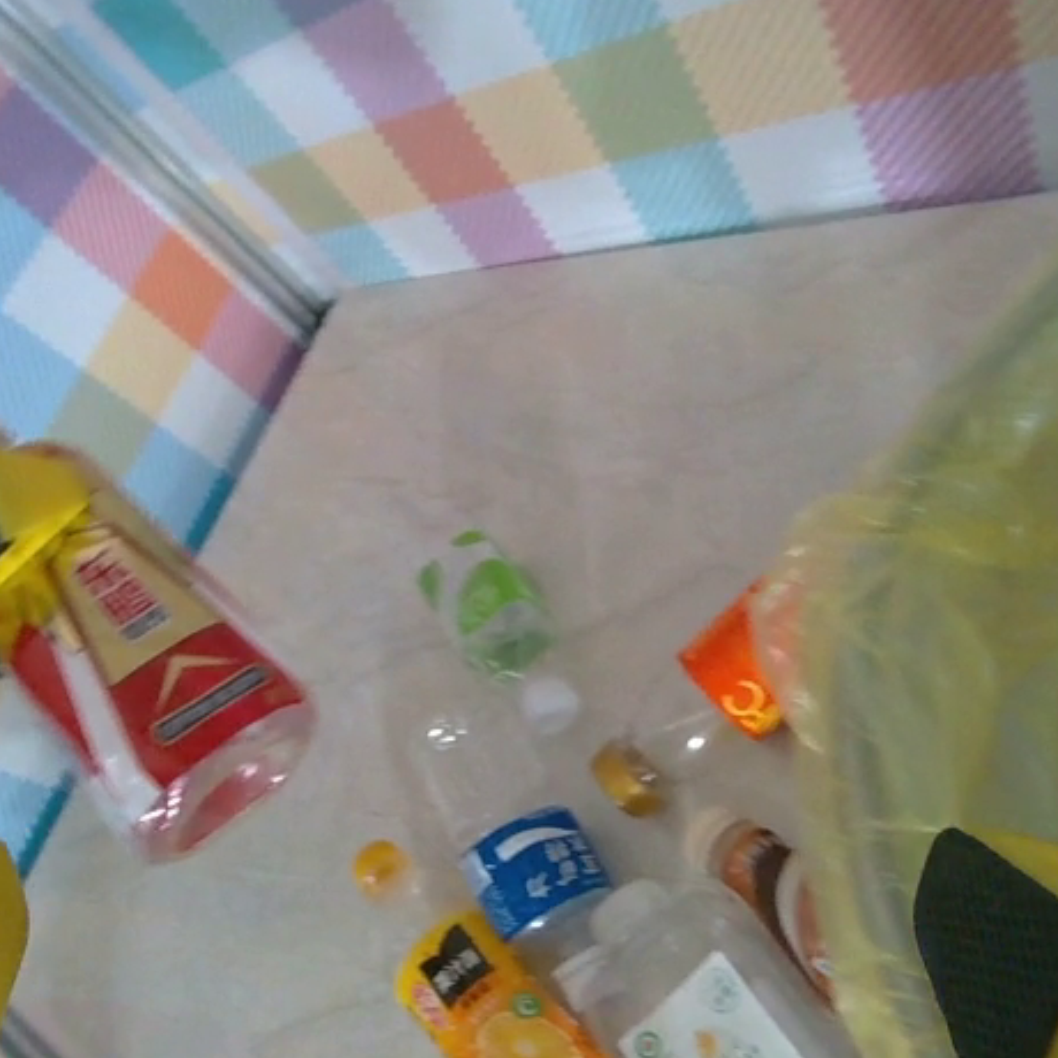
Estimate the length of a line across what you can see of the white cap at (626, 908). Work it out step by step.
Real size ≈ 3.9 cm
Opposite edges: (593, 934), (658, 885)
Size in pixels = √((658 − 593)² + (934 − 885)²) = 81 px
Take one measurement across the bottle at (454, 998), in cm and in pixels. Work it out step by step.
Real size ≈ 5.4 cm
Opposite edges: (422, 1027), (509, 951)
Size in pixels = √((509 − 422)² + (1027 − 951)²) = 116 px
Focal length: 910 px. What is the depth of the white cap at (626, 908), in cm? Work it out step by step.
Distance = focal length × real size ÷ size in pixels = 910 × 3.9 ÷ 81 = 43.8 cm
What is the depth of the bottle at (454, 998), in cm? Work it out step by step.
Distance = focal length × real size ÷ size in pixels = 910 × 5.4 ÷ 116 = 42.4 cm
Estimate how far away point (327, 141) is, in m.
0.76
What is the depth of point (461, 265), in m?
0.84
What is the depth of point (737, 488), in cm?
55.1
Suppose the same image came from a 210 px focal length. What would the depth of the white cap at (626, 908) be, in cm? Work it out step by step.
Distance = focal length × real size ÷ size in pixels = 210 × 3.9 ÷ 81 = 10.1 cm
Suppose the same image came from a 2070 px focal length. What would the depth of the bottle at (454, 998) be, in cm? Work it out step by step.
Distance = focal length × real size ÷ size in pixels = 2070 × 5.4 ÷ 116 = 96.4 cm
